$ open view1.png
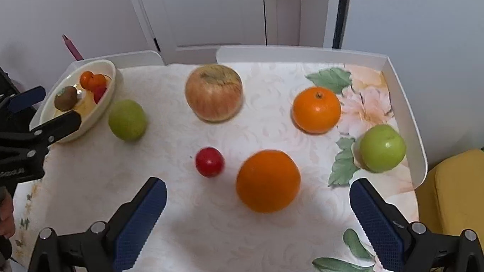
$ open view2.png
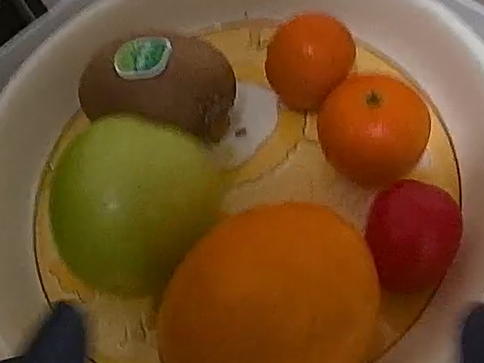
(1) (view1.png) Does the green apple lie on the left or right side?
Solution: right
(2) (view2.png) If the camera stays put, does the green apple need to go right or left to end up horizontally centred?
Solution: right
